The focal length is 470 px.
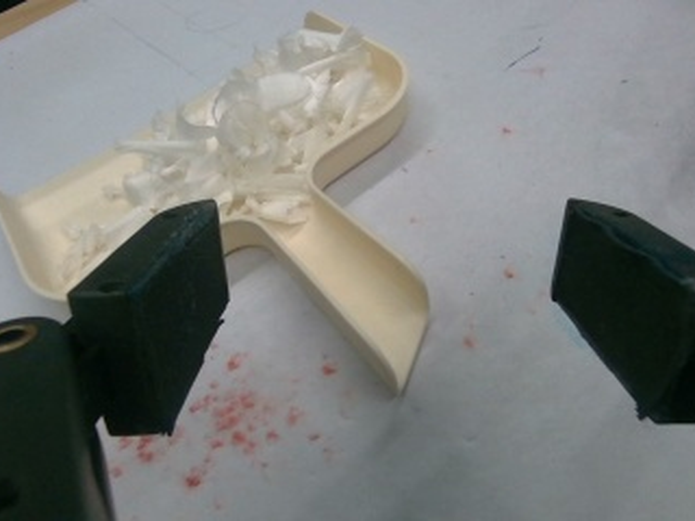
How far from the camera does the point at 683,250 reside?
0.256 feet

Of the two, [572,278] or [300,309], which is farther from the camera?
[300,309]

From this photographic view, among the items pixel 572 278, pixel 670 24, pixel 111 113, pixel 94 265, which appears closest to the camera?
pixel 572 278

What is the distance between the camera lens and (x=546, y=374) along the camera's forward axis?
139 millimetres

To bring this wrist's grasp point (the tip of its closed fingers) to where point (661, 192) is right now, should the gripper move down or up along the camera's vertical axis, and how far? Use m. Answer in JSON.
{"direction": "up", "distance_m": 0.021}

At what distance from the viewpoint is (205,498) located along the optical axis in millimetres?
137

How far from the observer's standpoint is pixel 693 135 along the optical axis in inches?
7.03

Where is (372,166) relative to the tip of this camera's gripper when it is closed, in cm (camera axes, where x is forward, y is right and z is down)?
(9.2, 0.1, -3.5)

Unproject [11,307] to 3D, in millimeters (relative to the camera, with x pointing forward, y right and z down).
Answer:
(190, -132, 18)

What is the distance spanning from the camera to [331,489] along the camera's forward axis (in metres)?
0.13

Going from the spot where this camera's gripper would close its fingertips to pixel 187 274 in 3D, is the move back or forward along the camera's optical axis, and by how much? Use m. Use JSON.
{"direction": "back", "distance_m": 0.018}

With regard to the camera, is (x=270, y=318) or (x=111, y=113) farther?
(x=111, y=113)

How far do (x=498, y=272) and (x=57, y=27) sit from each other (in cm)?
33.2

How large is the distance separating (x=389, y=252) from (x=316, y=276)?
0.084 feet

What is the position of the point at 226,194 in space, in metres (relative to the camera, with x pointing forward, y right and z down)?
(0.184, -0.046, -0.025)

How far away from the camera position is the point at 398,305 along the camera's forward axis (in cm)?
16.0

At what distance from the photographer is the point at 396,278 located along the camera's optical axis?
15.9 centimetres

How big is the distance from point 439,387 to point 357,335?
0.098ft

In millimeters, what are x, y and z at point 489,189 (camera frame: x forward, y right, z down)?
(182, 56, -27)

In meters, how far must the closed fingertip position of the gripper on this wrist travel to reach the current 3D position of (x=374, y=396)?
0.06

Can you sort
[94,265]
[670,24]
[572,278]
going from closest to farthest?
[572,278] → [94,265] → [670,24]

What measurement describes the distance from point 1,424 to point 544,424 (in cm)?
12.5

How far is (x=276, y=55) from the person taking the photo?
0.666 feet

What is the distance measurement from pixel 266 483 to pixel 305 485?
0.038 feet

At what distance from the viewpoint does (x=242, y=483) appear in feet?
0.45

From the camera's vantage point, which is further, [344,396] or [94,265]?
[94,265]

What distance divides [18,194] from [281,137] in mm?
134
